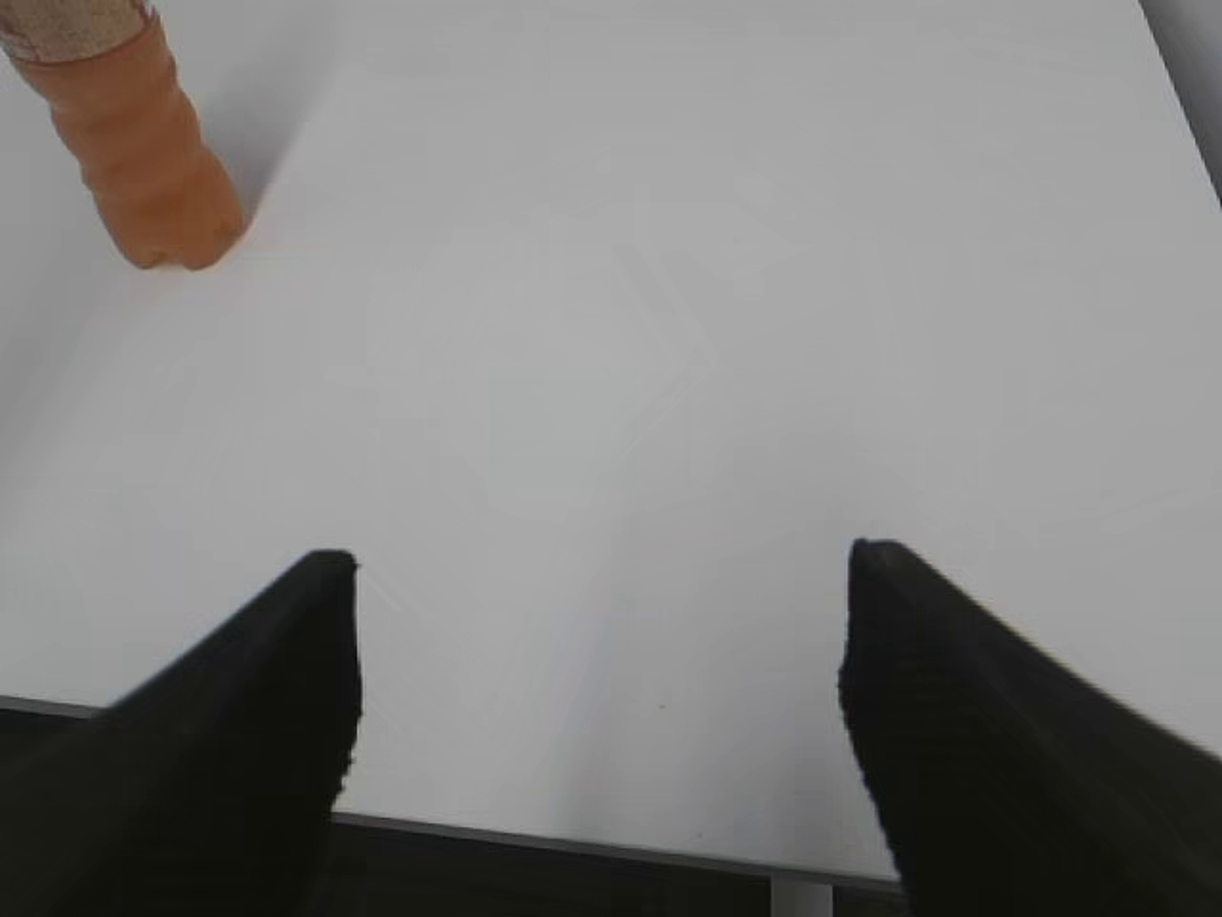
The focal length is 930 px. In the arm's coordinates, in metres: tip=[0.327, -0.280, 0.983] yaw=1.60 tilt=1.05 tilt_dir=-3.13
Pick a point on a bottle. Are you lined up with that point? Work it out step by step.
Bottle: at (96, 58)
Going straight down, the gripper lands at: (578, 905)
Gap right in the picture ~ -0.192 m
Gap up in the picture ~ 0.291 m
Picture right, in the arm's axes = (cos(yaw), sin(yaw)) = (cos(1.60), sin(1.60)) = (-0.029, 1.000)
Picture up, in the arm's axes = (-sin(yaw), cos(yaw)) = (-1.000, -0.029)
Move = gap right * picture right + gap up * picture up = -0.192 * (-0.029, 1.000) + 0.291 * (-1.000, -0.029) = (-0.285, -0.200) m
New position = tip + move = (0.327, -0.280) + (-0.285, -0.200) = (0.042, -0.480) m
Length of the move = sqrt((-0.285)**2 + (-0.200)**2) = 0.348 m
Lined up (within 0.02 m)? 0.348 >= 0.02, so no
